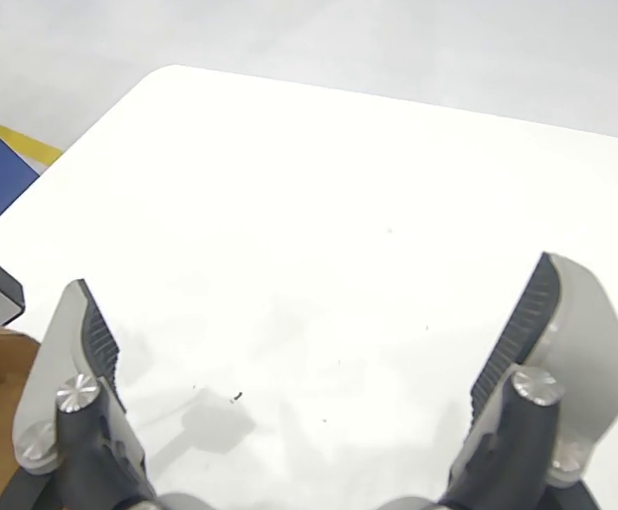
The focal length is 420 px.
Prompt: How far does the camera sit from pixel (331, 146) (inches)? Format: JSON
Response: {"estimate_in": 19.6}

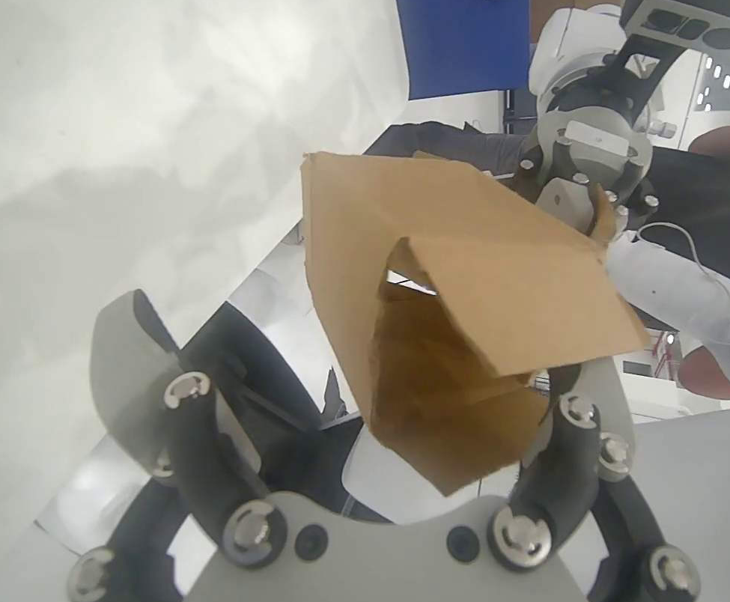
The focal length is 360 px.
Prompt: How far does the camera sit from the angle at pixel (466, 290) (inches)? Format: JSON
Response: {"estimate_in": 3.3}

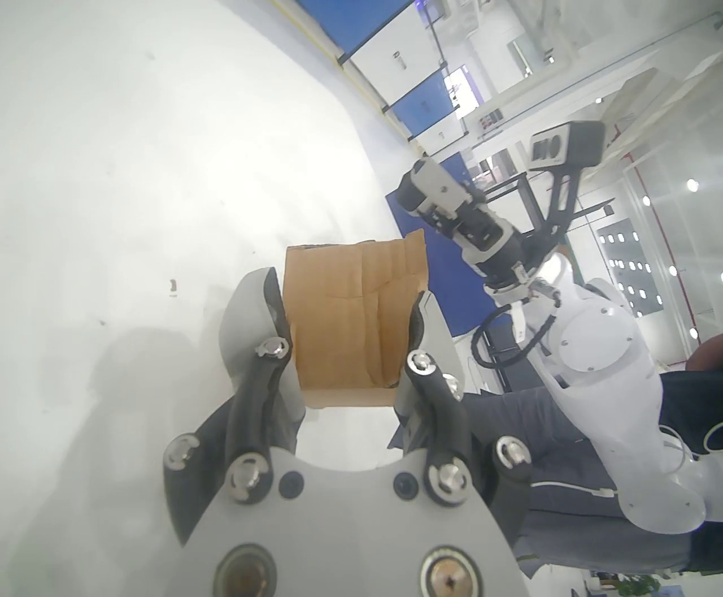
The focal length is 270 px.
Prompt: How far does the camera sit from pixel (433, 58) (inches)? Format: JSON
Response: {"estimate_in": 136.0}

